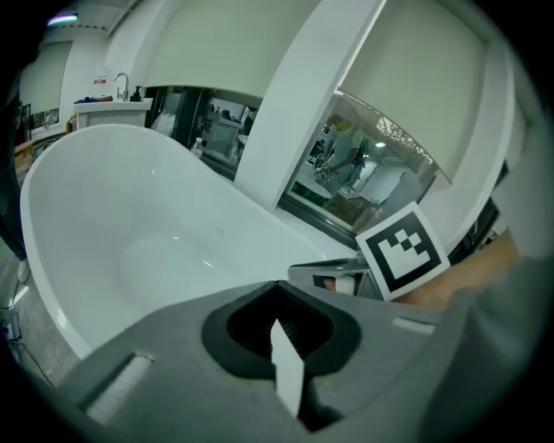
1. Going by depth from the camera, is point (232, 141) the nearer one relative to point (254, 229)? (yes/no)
No
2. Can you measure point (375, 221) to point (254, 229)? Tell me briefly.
92.9 centimeters
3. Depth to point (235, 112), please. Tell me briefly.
Around 81.2 centimeters.
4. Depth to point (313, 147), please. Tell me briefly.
About 82.5 centimeters from the camera.
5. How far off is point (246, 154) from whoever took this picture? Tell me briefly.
About 50.6 centimeters from the camera.
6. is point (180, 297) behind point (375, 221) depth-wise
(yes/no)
No
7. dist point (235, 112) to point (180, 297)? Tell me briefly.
Around 125.5 centimeters, point to point.
